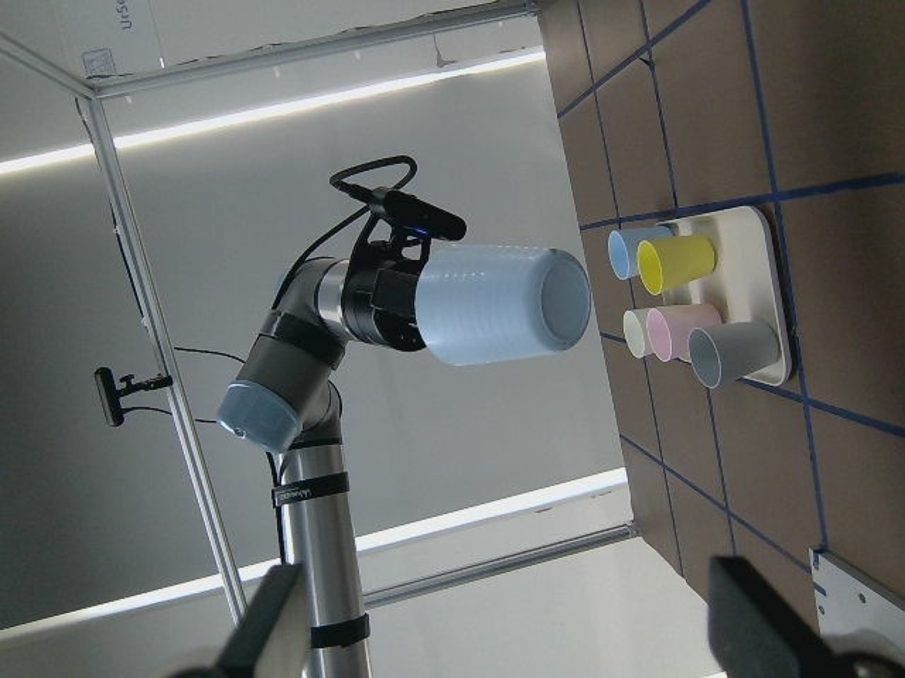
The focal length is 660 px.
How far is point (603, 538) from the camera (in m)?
1.52
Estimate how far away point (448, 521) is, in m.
2.75
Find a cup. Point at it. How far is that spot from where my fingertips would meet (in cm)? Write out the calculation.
Where the fingertips would meet: at (503, 575), depth ≈ 16.0 cm
Cup: at (730, 352), depth ≈ 77.0 cm
Ahead = object depth - fingertip depth = 77.0 - 16.0 = 61.0 cm
Right of the fingertips ≈ 31.0 cm
Down from the fingertips ≈ -4.2 cm
Distance = √(ahead² + right² + down²) = √(61.0² + 31.0² + (-4.2)²) = 68.6 cm
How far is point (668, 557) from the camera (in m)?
1.36
